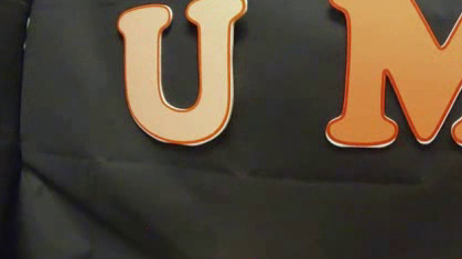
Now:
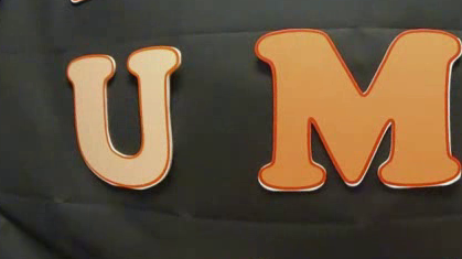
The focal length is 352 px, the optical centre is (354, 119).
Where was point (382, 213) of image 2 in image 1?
[450, 175]
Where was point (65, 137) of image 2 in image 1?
[113, 90]
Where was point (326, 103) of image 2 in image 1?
[403, 54]
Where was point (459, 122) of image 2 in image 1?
out of view
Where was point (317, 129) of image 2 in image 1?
[391, 82]
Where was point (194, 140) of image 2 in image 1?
[256, 92]
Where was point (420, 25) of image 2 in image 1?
out of view
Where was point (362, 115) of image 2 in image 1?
[438, 69]
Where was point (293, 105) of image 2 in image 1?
[368, 55]
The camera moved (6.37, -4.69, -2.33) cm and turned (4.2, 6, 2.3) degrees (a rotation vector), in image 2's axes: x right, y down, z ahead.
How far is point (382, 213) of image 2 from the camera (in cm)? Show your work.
Match in image 1: (450, 175)
Lens distortion: too large to triangulate
Depth by eye ~ 64.3 cm
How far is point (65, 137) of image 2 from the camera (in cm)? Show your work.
Match in image 1: (113, 90)
Lens distortion: too large to triangulate
Depth by eye ~ 61.4 cm
